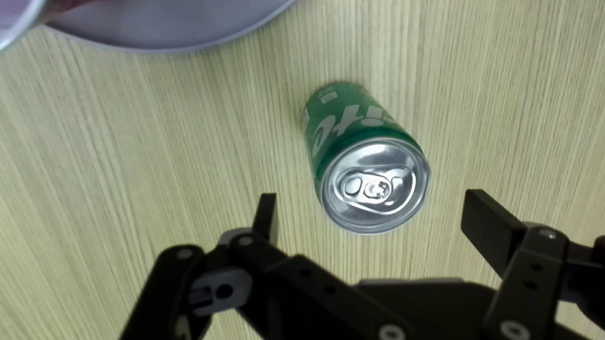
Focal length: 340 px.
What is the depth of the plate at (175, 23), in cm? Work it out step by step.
True span: about 12.2 cm
Edge pixels: (47, 26), (259, 26)
Span in the image = 259 - 47 = 212 px
Distance from the camera = focal length * true span / span in the image = 340 * 12.2 / 212 = 19.6 cm
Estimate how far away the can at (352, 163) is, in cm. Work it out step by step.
True span: about 5.3 cm
Edge pixels: (317, 198), (396, 123)
Span in the image = sqrt((396 - 317)^2 + (198 - 123)^2) = 109 px
Distance from the camera = focal length * true span / span in the image = 340 * 5.3 / 109 = 16.5 cm
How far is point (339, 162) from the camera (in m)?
0.160
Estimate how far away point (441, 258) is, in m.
0.333
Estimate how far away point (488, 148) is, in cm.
28.4
